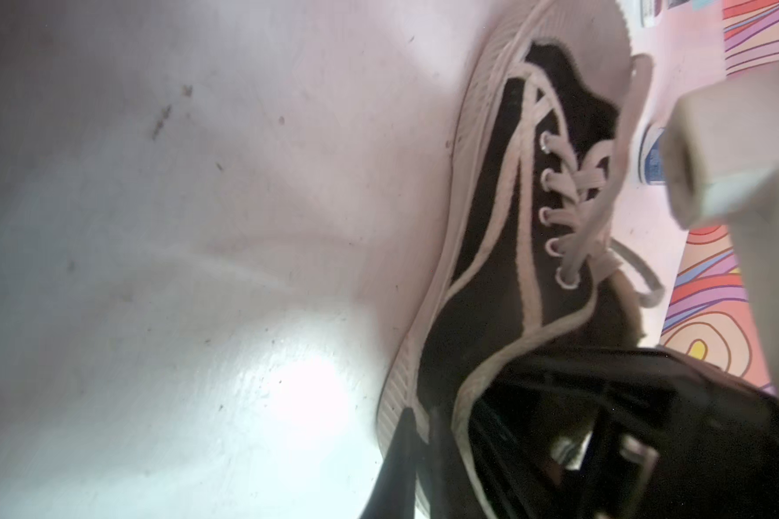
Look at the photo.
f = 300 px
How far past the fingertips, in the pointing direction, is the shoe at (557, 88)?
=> 8.8 centimetres
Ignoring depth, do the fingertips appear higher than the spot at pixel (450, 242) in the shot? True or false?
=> false
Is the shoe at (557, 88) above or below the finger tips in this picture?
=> above
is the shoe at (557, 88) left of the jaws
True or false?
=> false
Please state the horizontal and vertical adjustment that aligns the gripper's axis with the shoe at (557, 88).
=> right by 6.2 centimetres, up by 9.2 centimetres
